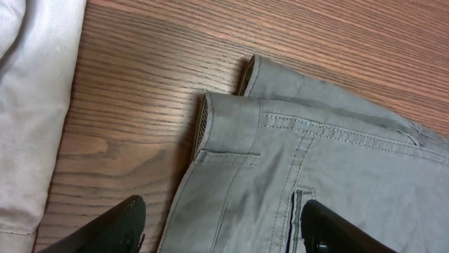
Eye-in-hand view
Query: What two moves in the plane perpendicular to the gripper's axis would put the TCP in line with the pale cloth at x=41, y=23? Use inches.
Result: 4.1 inches left, 2.7 inches up
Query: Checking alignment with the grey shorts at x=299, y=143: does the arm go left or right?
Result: right
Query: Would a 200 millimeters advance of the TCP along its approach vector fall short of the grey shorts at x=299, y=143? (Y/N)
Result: N
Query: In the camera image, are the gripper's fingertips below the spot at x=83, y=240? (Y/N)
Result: N
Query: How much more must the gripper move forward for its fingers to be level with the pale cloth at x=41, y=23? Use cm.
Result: 7.0 centimeters
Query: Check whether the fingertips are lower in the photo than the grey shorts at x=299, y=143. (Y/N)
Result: Y
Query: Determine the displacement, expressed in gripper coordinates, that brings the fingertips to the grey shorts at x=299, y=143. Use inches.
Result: 2.4 inches right, 0.9 inches down, 3.6 inches forward
